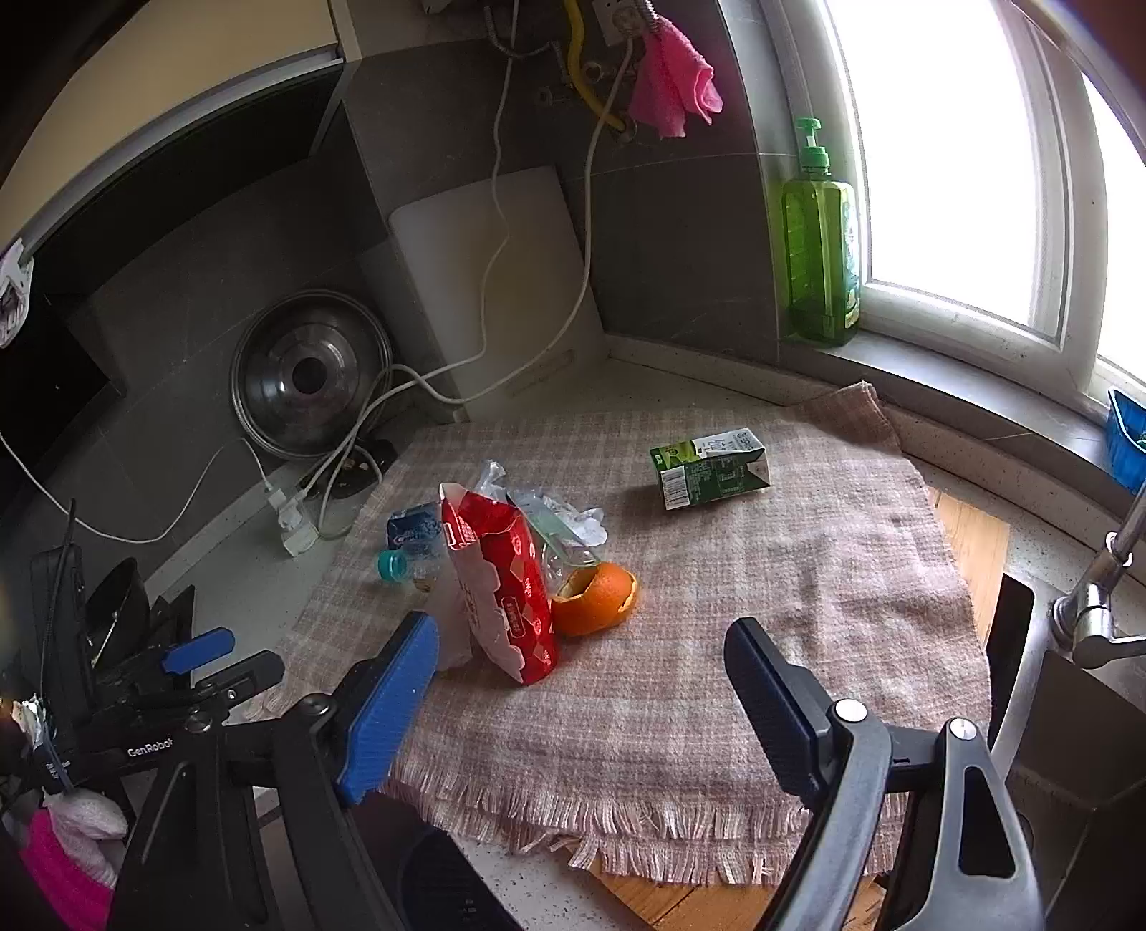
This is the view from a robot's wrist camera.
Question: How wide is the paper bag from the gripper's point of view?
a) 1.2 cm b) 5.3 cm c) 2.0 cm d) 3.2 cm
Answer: b

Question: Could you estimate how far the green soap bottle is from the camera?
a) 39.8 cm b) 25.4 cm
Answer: a

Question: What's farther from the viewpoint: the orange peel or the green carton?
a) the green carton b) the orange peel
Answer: a

